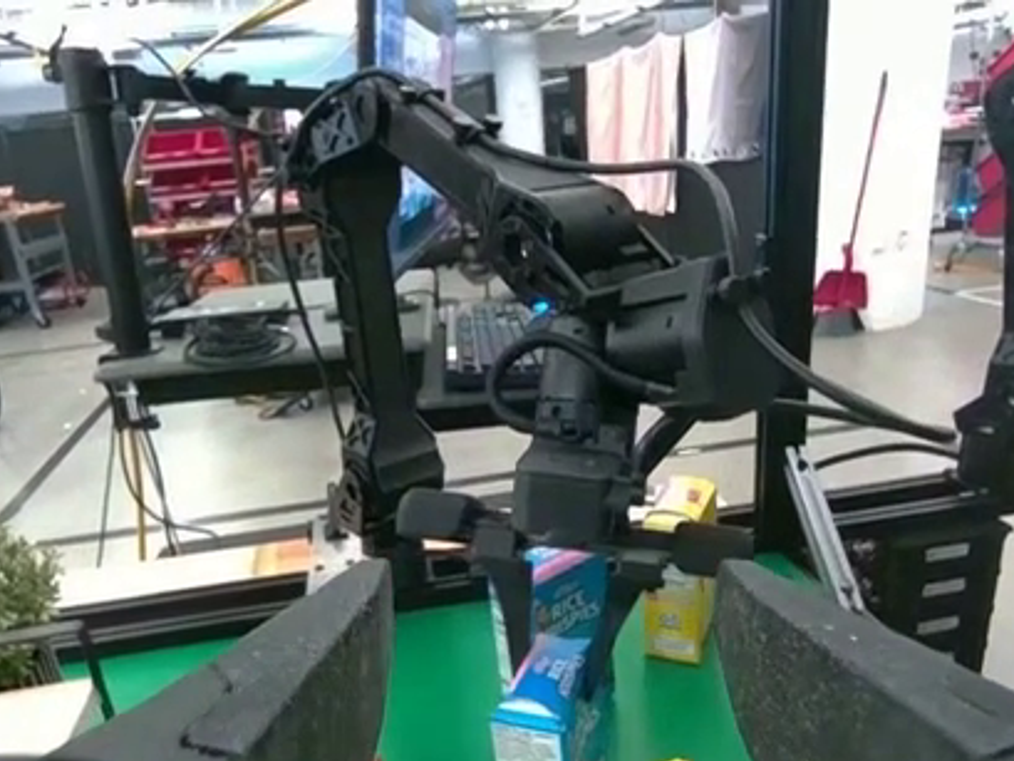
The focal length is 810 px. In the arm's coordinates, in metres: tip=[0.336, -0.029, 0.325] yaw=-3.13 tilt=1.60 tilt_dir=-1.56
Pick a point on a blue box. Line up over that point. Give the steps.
Blue box: pixel (566, 571)
Where the gripper would land: below the image
Offset right in the image: about 0.025 m
Offset up in the image: about 0.377 m
Image right, in the arm's axes = (cos(yaw), sin(yaw)) = (cos(-3.13), sin(-3.13)) = (-1.000, -0.012)
Image up, in the arm's axes = (-sin(yaw), cos(yaw)) = (0.012, -1.000)
Move = offset right * image right + offset up * image up = 0.025 * (-1.000, -0.012) + 0.377 * (0.012, -1.000) = (-0.020, -0.377) m
Target = tip + move = (0.336, -0.029) + (-0.020, -0.377) = (0.316, -0.406) m
Length of the move = sqrt((-0.020)^2 + (-0.377)^2) = 0.378 m
Lined up before the move (within 0.02 m)? 0.378 >= 0.02, so no
